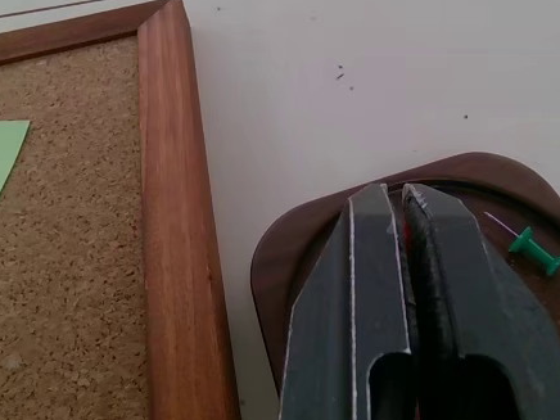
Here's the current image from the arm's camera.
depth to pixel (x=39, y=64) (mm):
202
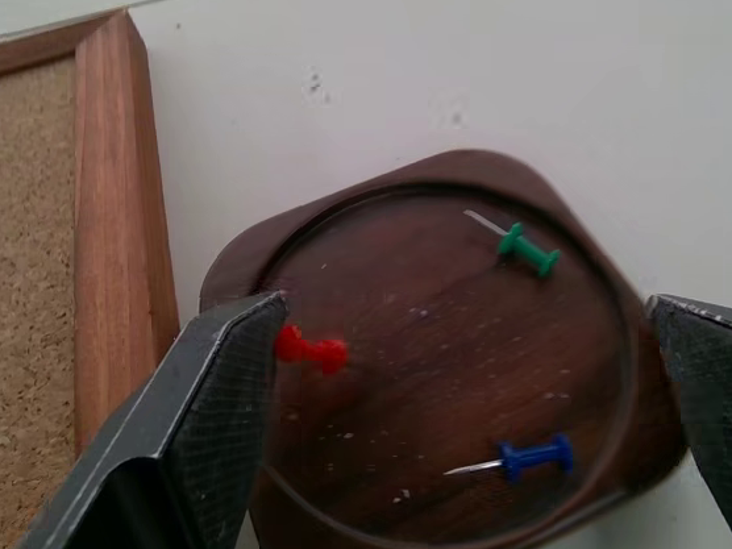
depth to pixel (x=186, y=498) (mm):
62
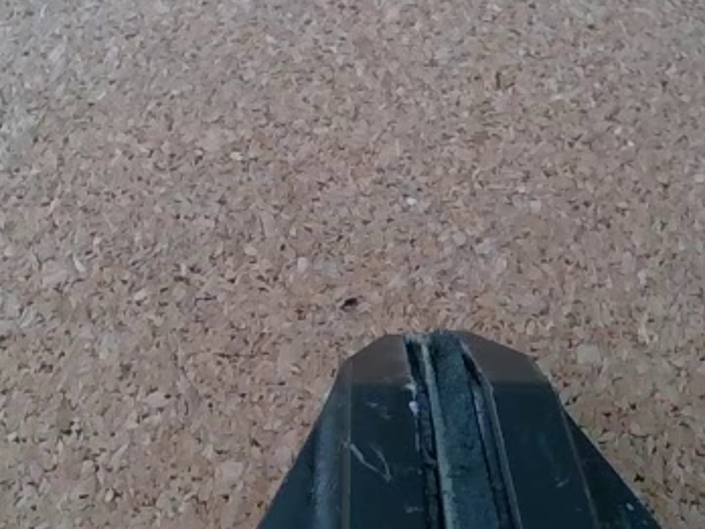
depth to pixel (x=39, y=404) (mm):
110
